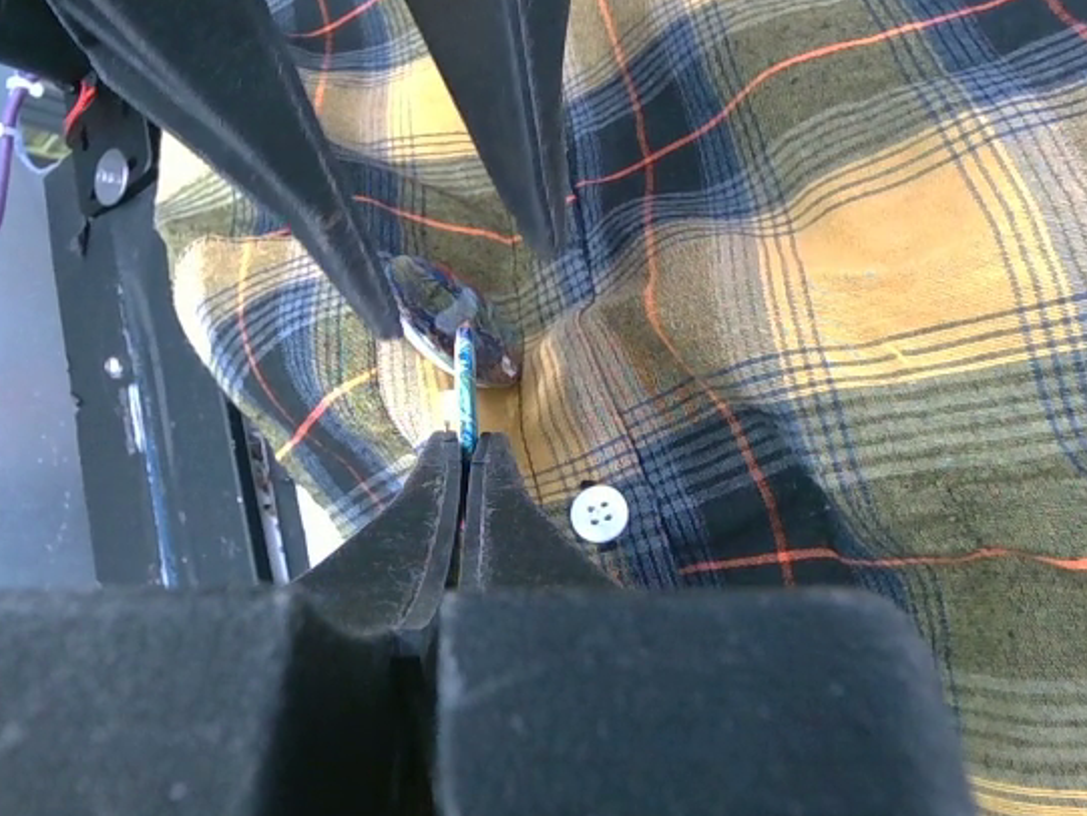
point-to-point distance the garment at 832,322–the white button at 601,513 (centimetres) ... 6
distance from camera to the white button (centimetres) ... 18
